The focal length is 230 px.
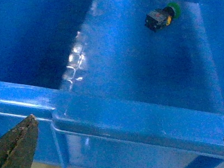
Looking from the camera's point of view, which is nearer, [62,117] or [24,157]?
[24,157]

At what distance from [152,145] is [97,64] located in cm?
27.5

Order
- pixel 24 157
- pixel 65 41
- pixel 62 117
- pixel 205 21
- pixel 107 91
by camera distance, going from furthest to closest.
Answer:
pixel 205 21 > pixel 65 41 > pixel 107 91 > pixel 62 117 > pixel 24 157

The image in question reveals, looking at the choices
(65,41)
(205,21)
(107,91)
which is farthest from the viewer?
(205,21)

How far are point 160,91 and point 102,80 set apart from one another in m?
0.098

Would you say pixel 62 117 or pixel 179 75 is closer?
pixel 62 117

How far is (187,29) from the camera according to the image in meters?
0.482

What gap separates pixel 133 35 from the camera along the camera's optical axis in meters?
0.454

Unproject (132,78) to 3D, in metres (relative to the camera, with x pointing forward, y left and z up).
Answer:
(0.388, -0.035, 0.010)

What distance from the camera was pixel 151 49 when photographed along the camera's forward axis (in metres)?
0.435

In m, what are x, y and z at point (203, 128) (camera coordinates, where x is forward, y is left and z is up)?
(0.137, -0.055, -0.027)

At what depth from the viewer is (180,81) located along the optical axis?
1.291 feet

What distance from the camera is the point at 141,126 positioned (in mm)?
135

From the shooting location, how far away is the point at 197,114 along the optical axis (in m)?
0.143

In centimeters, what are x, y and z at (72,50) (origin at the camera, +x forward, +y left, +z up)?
(41.3, 7.2, 6.3)

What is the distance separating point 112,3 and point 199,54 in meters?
0.227

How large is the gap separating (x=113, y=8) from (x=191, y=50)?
0.647ft

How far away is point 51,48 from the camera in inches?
16.15

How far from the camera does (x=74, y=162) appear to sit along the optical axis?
0.247m

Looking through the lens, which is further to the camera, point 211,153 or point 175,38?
point 175,38

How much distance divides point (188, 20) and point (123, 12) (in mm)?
150

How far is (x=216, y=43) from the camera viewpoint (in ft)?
1.400

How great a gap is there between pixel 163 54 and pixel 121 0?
0.612 ft
